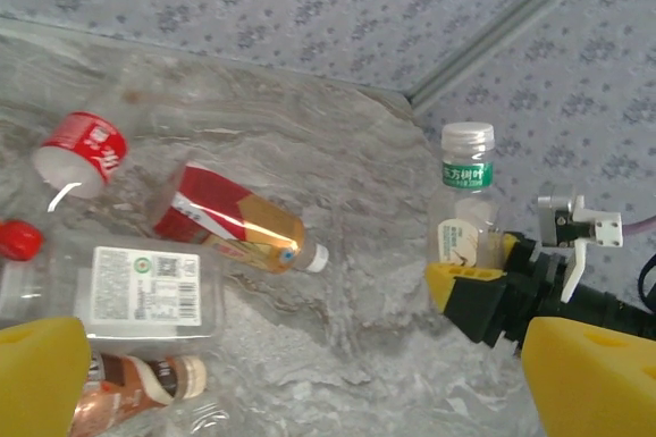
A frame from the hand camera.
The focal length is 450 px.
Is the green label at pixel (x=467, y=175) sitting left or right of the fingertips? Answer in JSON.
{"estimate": "right"}
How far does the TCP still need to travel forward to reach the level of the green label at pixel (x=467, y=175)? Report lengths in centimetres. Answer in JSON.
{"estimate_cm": 25.5}
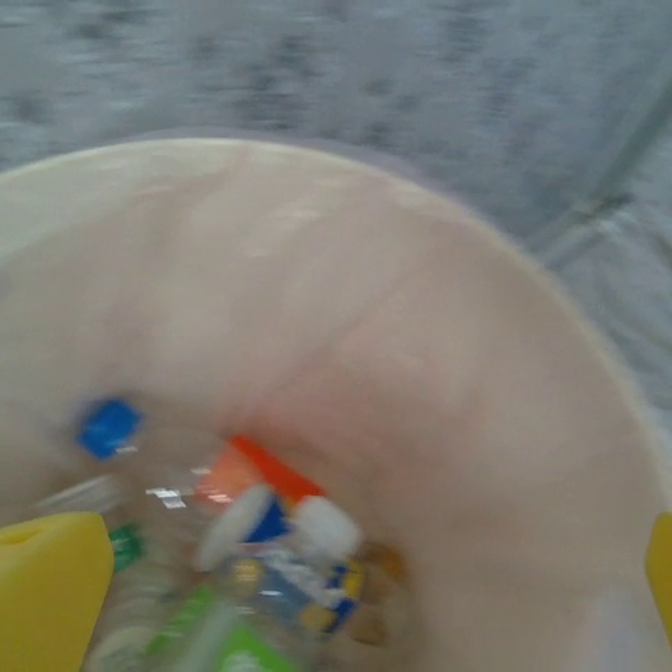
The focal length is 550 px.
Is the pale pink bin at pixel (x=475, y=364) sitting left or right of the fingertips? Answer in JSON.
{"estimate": "right"}
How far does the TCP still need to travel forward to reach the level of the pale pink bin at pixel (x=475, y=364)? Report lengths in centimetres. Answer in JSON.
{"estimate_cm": 13.4}
